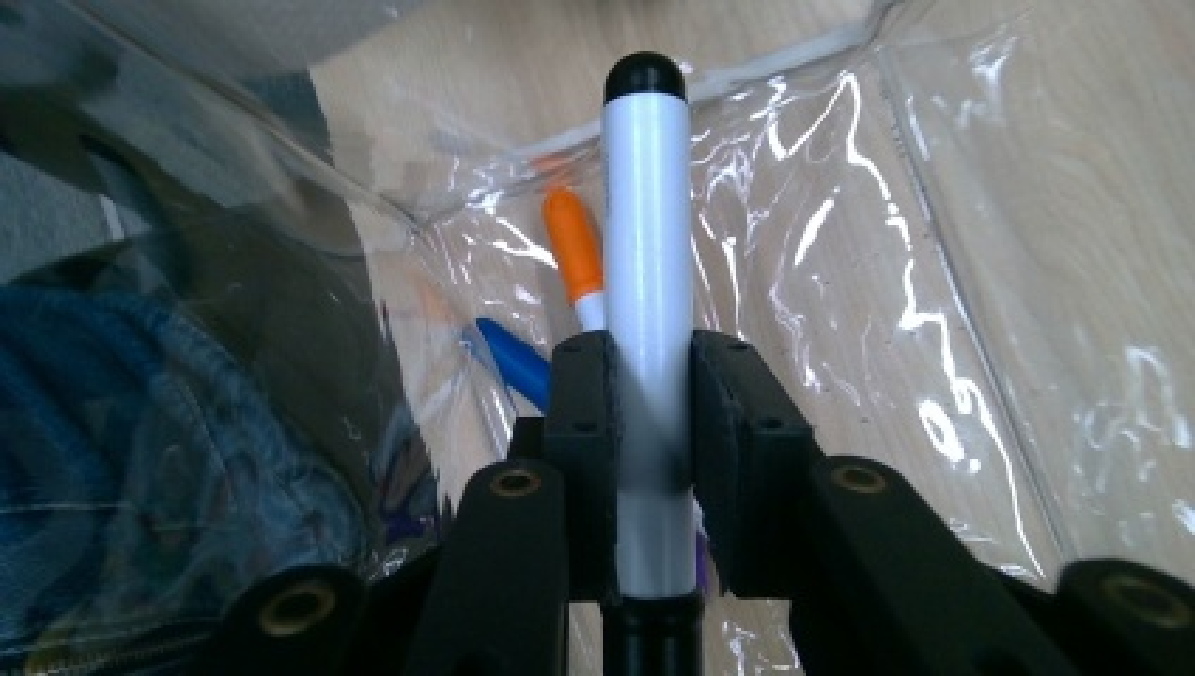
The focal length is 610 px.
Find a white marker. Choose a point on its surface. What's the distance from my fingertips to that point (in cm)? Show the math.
Where the fingertips would meet: pixel (644, 373), depth ≈ 11.2 cm
White marker: pixel (644, 119), depth ≈ 10.5 cm
Ahead = object depth - fingertip depth = 10.5 - 11.2 = -0.7 cm
Right of the fingertips ≈ -0.1 cm
Down from the fingertips ≈ -4.4 cm
Distance = √(ahead² + right² + down²) = √((-0.7)² + (-0.1)² + (-4.4)²) = 4.5 cm
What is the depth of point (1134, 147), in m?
0.236
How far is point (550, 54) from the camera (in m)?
0.251
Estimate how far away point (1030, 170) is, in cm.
23.8
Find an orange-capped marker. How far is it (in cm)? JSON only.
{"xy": [570, 232], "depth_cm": 23.1}
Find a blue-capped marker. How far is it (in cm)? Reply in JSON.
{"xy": [525, 370], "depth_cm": 23.0}
